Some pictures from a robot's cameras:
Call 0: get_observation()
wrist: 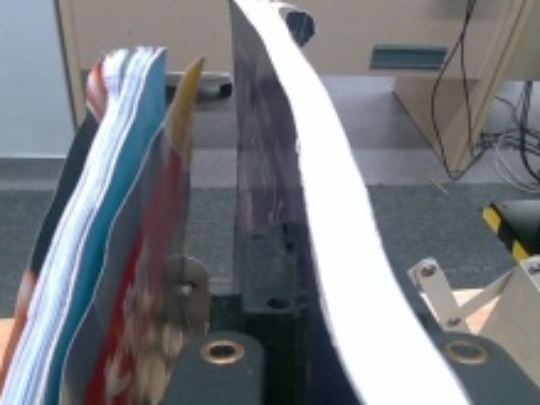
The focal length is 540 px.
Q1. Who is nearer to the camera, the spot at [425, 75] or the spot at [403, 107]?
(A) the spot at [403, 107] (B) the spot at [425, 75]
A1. B

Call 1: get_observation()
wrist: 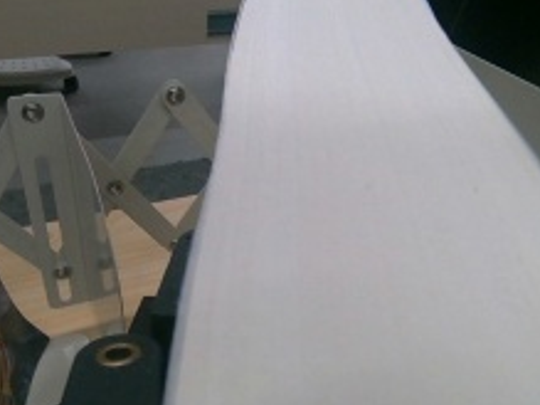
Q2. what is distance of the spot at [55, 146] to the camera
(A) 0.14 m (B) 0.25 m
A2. B

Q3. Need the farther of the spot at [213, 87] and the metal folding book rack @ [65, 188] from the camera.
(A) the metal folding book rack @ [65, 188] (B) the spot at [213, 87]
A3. B

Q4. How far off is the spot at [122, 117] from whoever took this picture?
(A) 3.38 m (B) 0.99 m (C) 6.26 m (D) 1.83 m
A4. D

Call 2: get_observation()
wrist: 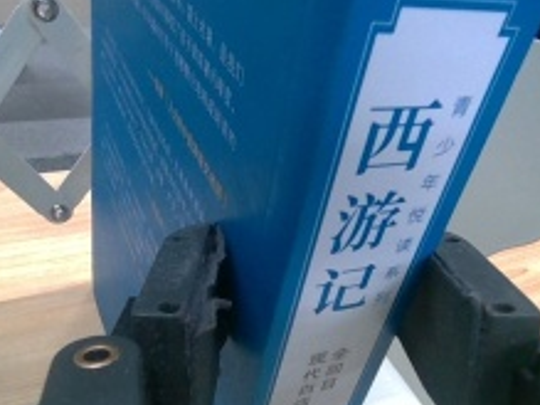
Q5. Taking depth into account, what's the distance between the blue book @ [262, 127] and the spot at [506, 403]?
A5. 0.05 m.

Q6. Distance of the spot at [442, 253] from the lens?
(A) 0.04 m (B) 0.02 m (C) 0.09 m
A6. C

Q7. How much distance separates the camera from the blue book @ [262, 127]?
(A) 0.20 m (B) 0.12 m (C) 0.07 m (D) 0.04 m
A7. C

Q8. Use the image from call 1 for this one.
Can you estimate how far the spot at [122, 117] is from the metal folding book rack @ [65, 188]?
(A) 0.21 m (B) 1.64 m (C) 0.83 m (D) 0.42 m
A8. B

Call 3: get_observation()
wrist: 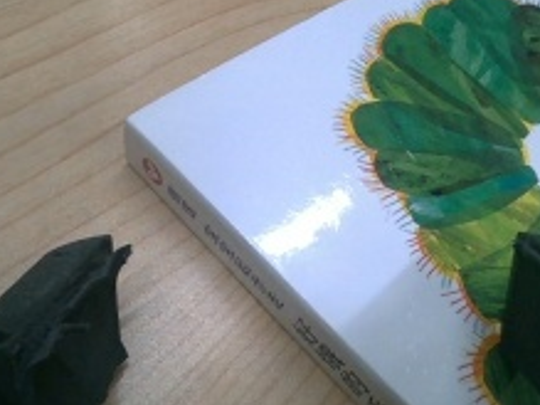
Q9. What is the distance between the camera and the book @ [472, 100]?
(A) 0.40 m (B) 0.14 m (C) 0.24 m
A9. B

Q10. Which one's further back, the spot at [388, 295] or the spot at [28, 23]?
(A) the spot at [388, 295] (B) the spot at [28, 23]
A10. B

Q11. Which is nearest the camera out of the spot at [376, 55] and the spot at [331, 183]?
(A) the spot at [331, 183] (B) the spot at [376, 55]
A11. A

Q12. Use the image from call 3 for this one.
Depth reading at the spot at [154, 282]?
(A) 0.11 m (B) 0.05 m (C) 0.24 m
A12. A

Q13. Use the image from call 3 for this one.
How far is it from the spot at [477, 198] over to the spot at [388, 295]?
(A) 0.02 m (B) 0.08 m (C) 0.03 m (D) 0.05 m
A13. C

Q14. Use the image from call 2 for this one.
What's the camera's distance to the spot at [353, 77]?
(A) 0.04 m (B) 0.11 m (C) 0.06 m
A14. C

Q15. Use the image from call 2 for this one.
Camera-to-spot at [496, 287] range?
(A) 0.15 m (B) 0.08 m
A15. B

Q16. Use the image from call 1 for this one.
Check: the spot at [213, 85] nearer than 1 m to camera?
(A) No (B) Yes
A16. A

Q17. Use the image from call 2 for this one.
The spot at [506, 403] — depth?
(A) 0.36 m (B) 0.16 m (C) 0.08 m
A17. C

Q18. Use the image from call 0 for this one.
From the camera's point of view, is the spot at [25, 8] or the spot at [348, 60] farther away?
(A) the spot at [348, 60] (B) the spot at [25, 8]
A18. A

